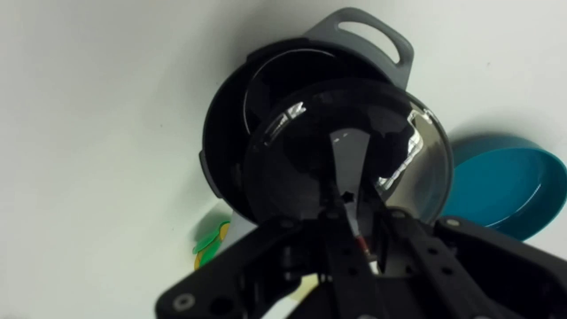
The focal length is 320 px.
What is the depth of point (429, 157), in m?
0.17
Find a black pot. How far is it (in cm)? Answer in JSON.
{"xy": [223, 180], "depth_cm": 19.5}
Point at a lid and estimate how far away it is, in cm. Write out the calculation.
Location: (349, 138)
Edges: (247, 149), (450, 150)
Size in pixels = sqrt((450 - 247)^2 + (150 - 149)^2) = 203 px
Actual size ≈ 10.4 cm
Distance = focal length * actual size / size in pixels = 320 * 10.4 / 203 = 16.4 cm
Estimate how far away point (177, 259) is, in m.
0.35
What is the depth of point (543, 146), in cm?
27.0
